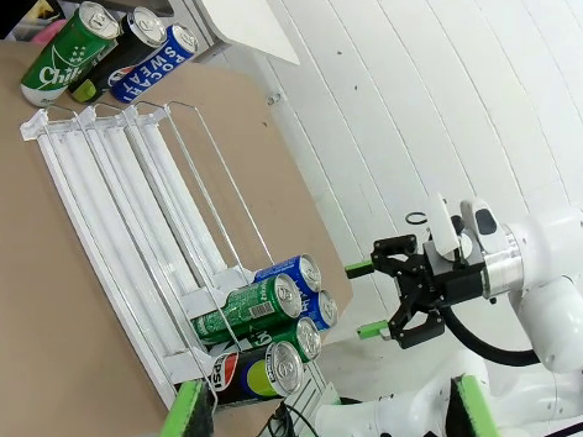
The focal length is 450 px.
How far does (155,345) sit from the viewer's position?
1.519 ft

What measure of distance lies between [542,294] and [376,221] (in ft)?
4.552

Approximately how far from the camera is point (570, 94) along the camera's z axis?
147.7cm

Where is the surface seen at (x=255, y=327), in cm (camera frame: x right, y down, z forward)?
(-4.0, 12.1, 48.7)

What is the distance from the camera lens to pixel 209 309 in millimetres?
507

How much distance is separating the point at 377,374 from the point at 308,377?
1120mm

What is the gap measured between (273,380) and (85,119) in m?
0.361

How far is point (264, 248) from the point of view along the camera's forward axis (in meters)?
0.774

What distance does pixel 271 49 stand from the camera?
1294 mm

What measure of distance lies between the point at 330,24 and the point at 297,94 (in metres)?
0.346

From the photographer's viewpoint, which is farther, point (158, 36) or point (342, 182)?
point (342, 182)

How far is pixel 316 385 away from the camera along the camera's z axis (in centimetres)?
101.3

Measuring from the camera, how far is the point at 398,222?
184.7 centimetres

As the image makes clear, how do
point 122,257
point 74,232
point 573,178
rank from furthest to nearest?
point 573,178
point 122,257
point 74,232

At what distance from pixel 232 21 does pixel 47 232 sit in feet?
2.944

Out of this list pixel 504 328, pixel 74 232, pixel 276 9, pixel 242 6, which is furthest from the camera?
pixel 276 9

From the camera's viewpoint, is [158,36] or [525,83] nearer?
[158,36]

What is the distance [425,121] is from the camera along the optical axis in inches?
67.69

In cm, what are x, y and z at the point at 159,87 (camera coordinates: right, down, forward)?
(-21.0, -21.6, 68.4)

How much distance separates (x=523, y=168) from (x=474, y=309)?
0.611 meters

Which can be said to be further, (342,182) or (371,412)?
(342,182)

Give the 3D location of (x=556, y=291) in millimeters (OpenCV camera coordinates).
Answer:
(339, 87, 497)

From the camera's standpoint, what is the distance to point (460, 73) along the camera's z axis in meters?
1.628
